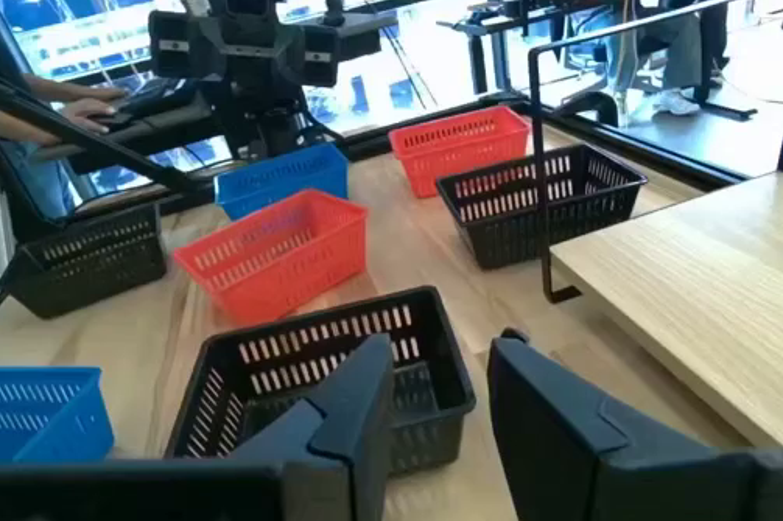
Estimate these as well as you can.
The black basket near (263,361) should sit in the middle of the final image. Trimming is not allowed, only adding canvas: which side, right or left?
[A] left
[B] right
A
To push the black basket near (263,361) off the farther of the photo's left and right edges, which side of it do I poke, left or right?
[A] left
[B] right
A
